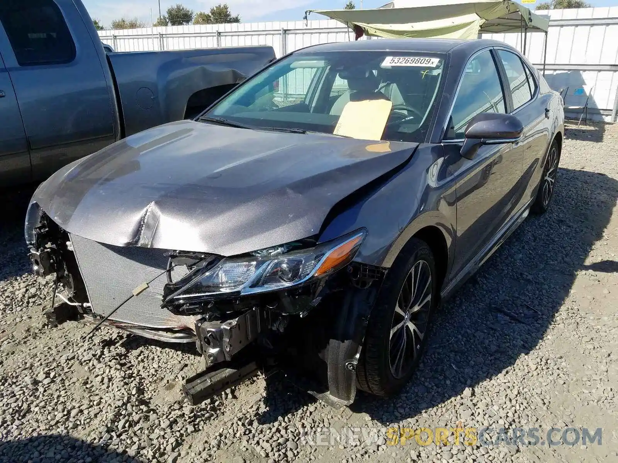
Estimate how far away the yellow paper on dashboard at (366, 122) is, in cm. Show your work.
Opposite edges: (333, 133), (392, 102)
Real span ~ 39.1 cm
Apparent span = sqrt((392 - 333)**2 + (133 - 102)**2) = 67 px
Focal length ~ 480 px
Depth = focal length * real span / apparent span = 480 * 39.1 / 67 = 280.1 cm
